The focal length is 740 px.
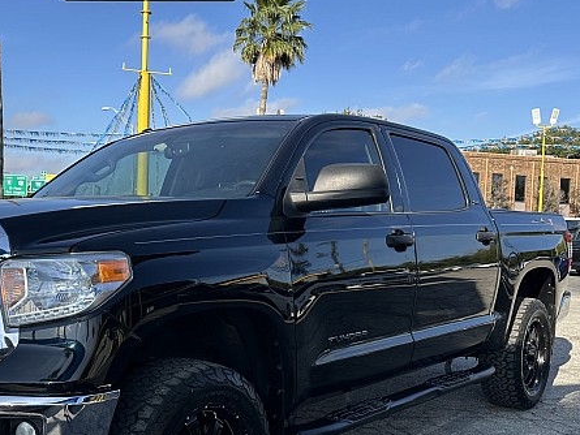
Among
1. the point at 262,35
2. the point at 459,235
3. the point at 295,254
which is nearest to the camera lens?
the point at 295,254

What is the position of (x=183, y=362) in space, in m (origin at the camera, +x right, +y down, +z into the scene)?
(-0.40, 0.55, 2.74)

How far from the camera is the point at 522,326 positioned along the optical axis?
562cm

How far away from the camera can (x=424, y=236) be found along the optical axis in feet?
14.5

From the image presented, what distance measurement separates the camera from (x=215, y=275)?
114 inches

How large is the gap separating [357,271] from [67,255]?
5.43ft

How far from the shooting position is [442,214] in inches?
189

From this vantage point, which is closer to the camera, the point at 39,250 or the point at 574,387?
the point at 39,250

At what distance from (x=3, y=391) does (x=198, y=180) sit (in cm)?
167

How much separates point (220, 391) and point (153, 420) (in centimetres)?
33

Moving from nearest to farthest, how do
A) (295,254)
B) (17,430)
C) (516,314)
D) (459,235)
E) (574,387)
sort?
(17,430)
(295,254)
(459,235)
(516,314)
(574,387)

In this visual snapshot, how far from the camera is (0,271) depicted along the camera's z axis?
2415mm

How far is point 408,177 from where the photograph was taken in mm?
4618

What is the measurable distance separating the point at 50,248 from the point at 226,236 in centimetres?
79

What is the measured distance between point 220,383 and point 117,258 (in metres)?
0.61

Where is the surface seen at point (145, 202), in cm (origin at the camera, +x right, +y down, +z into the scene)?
(-60, -6, 301)

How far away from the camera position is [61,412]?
2.32 metres

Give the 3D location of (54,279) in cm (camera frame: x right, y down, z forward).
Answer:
(-81, 21, 245)

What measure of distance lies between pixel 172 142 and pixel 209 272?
1524 mm

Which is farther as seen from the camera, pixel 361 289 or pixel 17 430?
pixel 361 289

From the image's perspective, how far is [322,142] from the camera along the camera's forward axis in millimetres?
3923

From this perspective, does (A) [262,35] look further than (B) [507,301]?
Yes

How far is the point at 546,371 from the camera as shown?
610 cm
